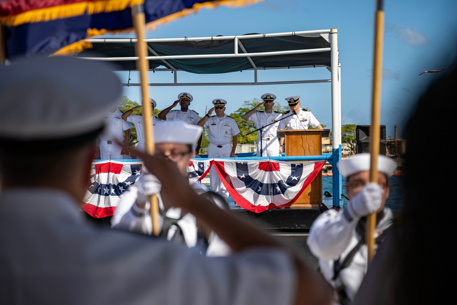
Given pixel (81, 23) and the wooden flagpole at (144, 96), the farther one from the lens is pixel (81, 23).
The picture puts pixel (30, 90) at a depth of 2.37 m.
Pixel (63, 40) has a depth from the camera of 4.23 m.
The estimated depth of pixel (45, 82) from the camera is 2.37 m.
Taking depth into account, pixel (45, 82) and the wooden flagpole at (144, 96) are 0.83 m apart.
As the crow flies, pixel (81, 23) to pixel (63, 40) is 0.16 m.
